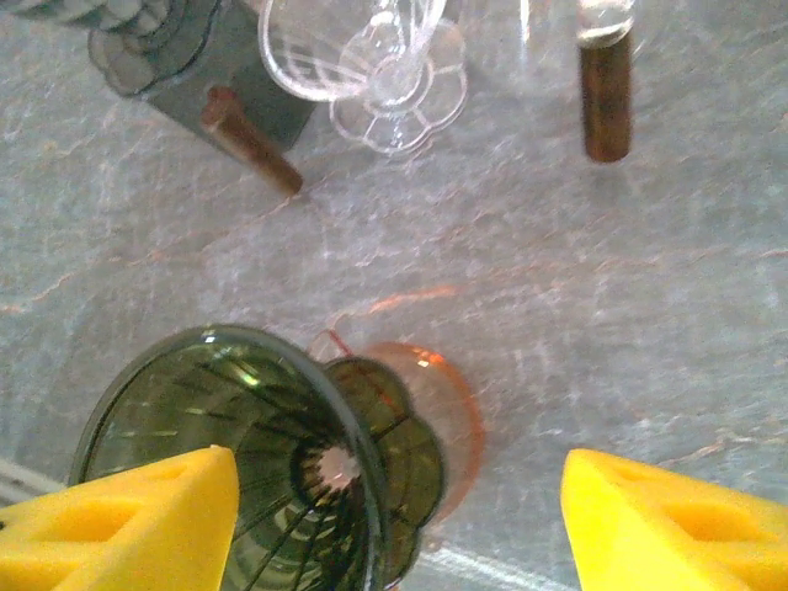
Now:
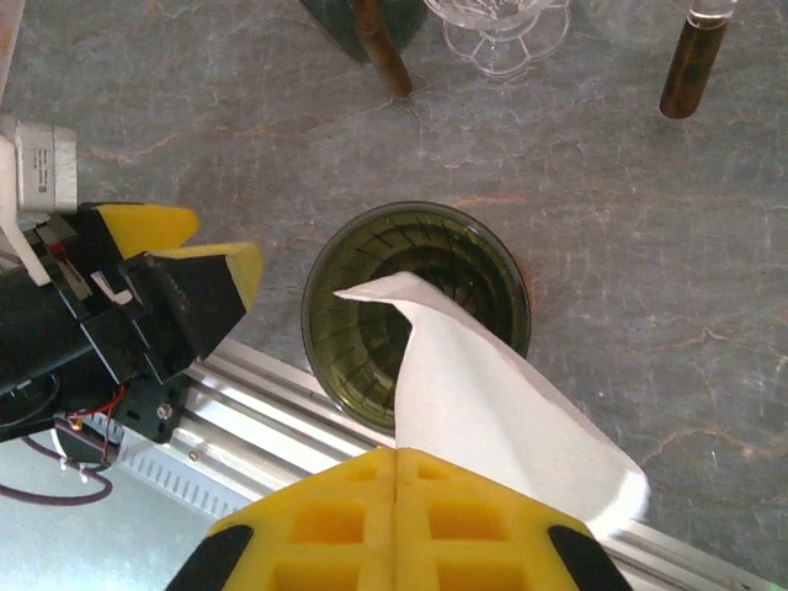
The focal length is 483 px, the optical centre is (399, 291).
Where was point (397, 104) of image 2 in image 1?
[293, 203]
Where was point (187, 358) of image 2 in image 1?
moved
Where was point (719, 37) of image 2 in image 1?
[625, 56]
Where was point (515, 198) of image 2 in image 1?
[441, 291]
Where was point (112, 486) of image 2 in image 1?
out of view
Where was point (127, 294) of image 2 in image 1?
out of view
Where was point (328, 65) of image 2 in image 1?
[219, 175]
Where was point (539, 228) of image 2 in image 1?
[476, 323]
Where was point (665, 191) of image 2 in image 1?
[622, 254]
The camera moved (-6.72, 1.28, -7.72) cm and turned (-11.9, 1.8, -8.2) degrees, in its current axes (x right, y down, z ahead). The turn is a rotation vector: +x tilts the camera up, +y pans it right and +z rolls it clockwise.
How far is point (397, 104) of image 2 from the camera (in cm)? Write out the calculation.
Match in image 1: (293, 203)
Lens distortion: small
Corrected for the turn = (293, 203) rotated by (11.9, -1.8, 8.2) degrees = (292, 76)
Disparity in x = 292 - 397 = -105 px
Pixels from centre = 292 - 399 = -107 px
Depth = (focal length * move right - pixels from centre * move ahead) / disparity = (483 * (-6.72) - (-107) * (-7.72)) / (-105) = (-3245.76 - 826.04) / (-105) = -4071.8 / (-105) = 38.8 cm
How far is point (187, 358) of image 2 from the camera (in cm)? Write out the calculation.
Match in image 1: it moved, so can't triangulate
Depth ~ 25.6 cm
